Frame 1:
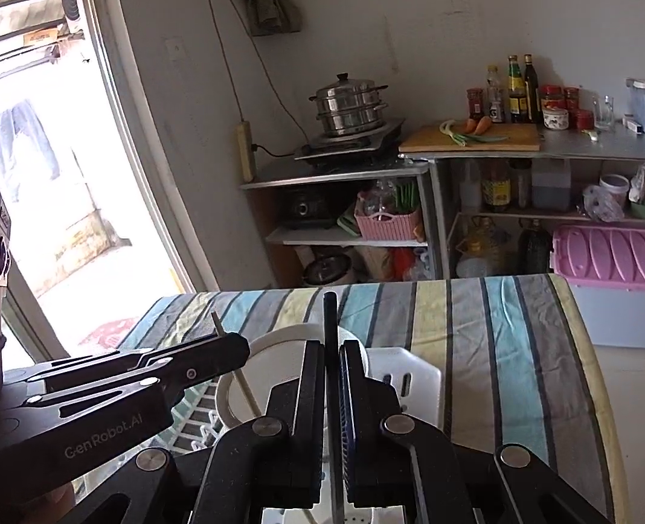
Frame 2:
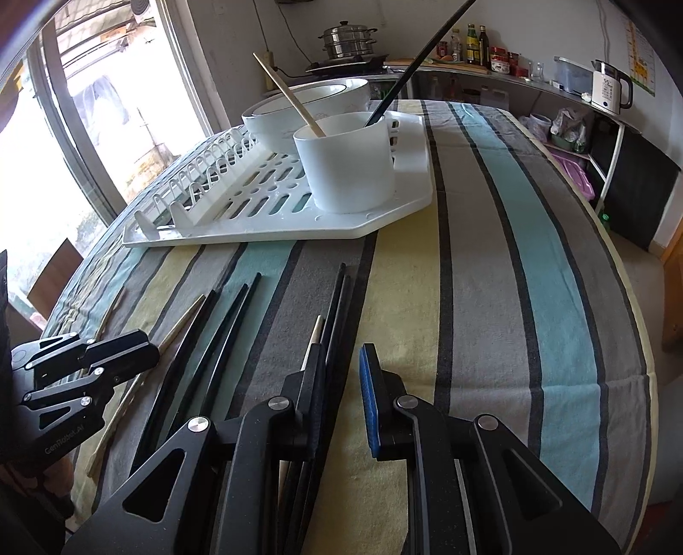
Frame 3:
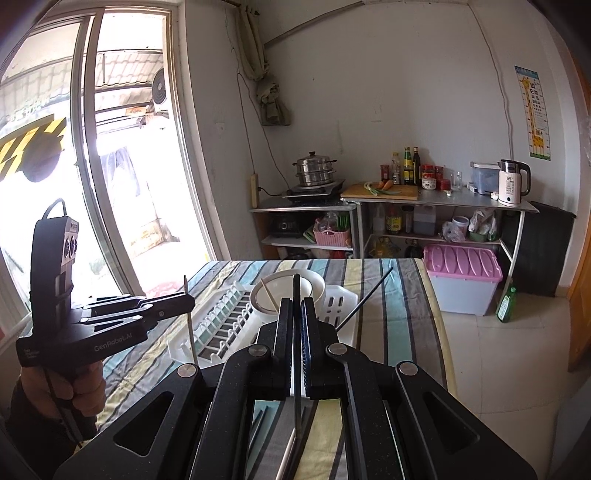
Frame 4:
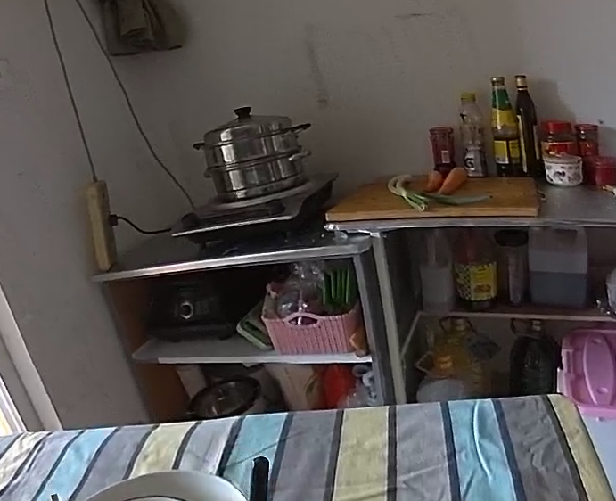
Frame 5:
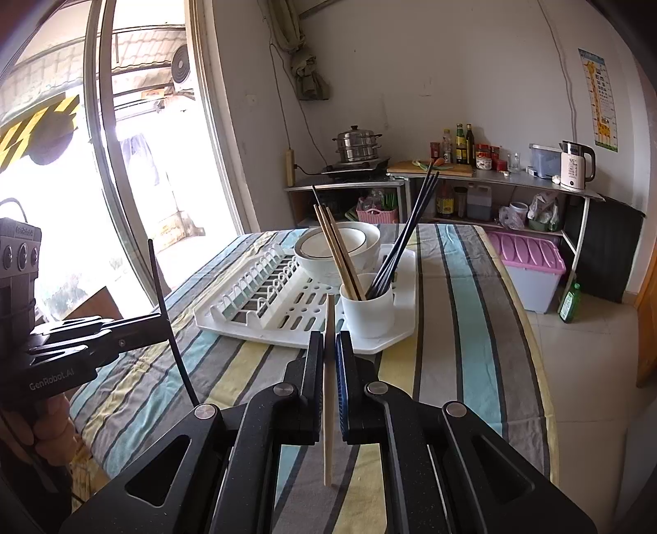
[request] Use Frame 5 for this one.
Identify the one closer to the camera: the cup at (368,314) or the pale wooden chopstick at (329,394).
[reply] the pale wooden chopstick
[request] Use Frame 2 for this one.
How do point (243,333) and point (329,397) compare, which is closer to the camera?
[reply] point (329,397)
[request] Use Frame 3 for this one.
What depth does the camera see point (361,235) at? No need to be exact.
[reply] 1303 mm
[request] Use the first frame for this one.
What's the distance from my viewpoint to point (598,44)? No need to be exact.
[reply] 902 mm
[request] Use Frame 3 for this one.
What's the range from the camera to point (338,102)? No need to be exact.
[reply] 1390 mm
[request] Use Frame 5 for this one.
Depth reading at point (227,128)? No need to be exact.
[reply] 1114 mm
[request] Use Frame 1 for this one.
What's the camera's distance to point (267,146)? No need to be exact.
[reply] 1536 mm
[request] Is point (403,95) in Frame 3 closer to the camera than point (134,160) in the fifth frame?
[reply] yes
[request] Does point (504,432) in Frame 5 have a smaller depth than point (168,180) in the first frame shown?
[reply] yes
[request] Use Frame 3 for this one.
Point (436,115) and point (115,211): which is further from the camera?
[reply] point (115,211)
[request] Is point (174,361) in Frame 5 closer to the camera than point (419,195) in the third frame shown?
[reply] yes
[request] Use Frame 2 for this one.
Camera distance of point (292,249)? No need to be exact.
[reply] 189 mm
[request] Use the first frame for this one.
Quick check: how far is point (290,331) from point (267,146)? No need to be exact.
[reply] 1284 mm
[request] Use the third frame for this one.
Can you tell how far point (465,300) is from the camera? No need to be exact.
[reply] 1055 mm
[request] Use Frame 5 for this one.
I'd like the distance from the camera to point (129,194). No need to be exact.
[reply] 799 mm
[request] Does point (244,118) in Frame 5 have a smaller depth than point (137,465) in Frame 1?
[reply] no
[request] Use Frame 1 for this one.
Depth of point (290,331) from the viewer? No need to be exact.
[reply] 402 mm
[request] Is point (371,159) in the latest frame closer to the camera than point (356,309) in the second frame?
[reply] no
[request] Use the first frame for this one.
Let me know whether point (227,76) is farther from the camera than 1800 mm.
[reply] no
